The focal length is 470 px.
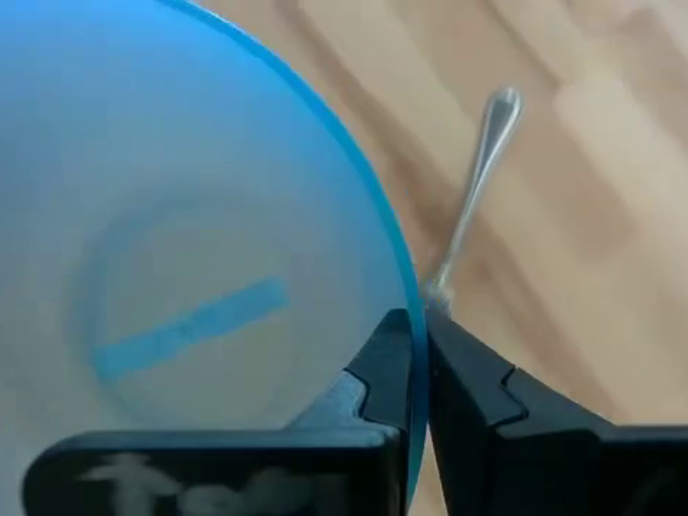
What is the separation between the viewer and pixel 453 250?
10.80 inches

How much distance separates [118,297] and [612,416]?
0.26m

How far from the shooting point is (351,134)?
29.0 cm

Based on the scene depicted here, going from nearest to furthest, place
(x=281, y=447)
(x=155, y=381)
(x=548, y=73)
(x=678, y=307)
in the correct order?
(x=281, y=447), (x=155, y=381), (x=678, y=307), (x=548, y=73)

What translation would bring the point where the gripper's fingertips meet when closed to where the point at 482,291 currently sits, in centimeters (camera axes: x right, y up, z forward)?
(6.3, -0.2, 16.3)

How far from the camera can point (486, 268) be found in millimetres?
272

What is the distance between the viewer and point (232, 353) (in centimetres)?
16.5

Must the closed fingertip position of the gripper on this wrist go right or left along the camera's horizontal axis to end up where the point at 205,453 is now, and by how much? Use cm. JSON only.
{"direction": "left", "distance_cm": 2.9}

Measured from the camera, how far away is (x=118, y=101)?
0.14 metres

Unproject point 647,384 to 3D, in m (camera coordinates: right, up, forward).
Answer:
(0.174, -0.073, 0.253)

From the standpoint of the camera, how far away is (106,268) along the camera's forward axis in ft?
0.55

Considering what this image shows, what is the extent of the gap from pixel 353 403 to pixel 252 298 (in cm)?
10.4

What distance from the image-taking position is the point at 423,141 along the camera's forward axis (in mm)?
283

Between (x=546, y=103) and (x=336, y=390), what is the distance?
267 mm

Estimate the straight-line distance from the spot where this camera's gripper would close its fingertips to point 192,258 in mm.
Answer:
93

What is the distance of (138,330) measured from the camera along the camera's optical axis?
0.17 metres

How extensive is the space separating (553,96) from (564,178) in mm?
51

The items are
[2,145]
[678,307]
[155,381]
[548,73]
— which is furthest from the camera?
[548,73]

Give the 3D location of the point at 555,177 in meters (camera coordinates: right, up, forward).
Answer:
(0.127, 0.049, 0.270)

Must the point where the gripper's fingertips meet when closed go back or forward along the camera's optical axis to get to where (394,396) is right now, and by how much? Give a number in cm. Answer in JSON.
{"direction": "back", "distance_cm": 4.2}

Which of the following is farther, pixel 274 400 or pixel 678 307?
pixel 678 307

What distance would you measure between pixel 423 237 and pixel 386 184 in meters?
0.04

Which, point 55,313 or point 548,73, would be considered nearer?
point 55,313

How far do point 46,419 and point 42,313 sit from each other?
3.7 cm

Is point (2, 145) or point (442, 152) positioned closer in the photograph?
point (2, 145)

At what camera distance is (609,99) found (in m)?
0.27

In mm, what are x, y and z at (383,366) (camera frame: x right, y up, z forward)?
(7, -18, 76)
